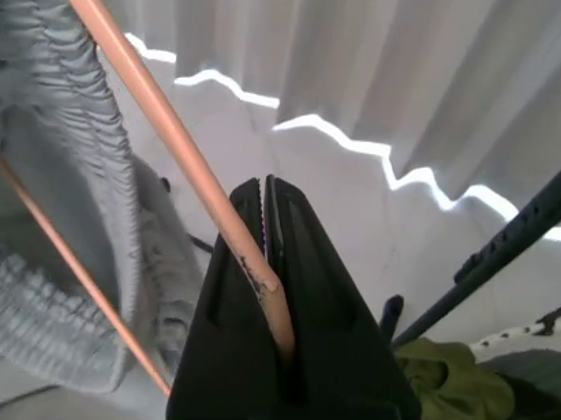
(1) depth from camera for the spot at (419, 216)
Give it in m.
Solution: The depth is 1.38m.
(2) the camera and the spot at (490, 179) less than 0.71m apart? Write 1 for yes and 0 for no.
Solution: 0
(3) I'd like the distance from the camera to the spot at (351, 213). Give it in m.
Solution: The depth is 1.35m.
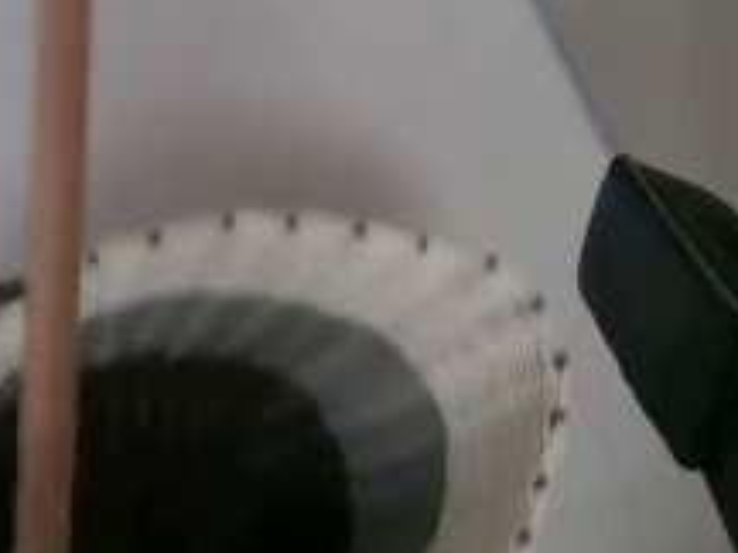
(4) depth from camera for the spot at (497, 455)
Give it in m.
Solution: The depth is 0.74m.
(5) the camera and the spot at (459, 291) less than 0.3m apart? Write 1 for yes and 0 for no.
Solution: 0
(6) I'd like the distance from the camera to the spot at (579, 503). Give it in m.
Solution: The depth is 1.16m.
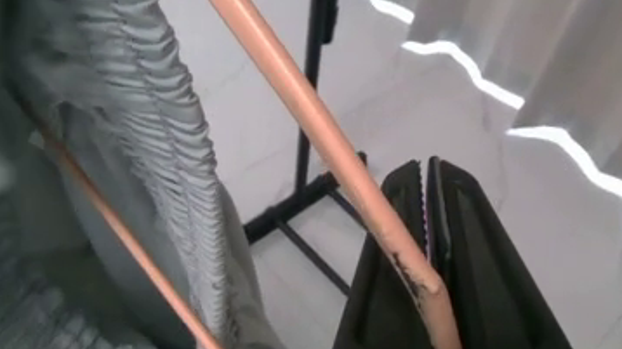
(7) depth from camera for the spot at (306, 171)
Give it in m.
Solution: The depth is 1.24m.
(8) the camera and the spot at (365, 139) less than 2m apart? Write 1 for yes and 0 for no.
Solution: 1
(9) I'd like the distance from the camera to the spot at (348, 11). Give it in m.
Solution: The depth is 1.70m.
